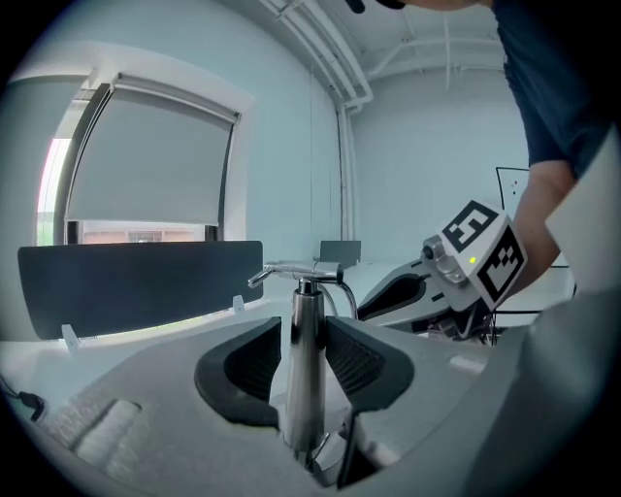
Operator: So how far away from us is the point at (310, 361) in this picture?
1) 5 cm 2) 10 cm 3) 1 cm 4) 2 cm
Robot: 2
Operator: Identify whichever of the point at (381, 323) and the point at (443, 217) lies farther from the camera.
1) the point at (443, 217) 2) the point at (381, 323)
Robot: 1
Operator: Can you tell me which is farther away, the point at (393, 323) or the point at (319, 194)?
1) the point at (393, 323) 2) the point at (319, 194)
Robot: 2
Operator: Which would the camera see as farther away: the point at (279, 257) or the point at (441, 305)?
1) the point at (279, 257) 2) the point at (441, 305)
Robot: 1
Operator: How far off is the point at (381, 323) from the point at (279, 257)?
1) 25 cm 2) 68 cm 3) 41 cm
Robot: 2
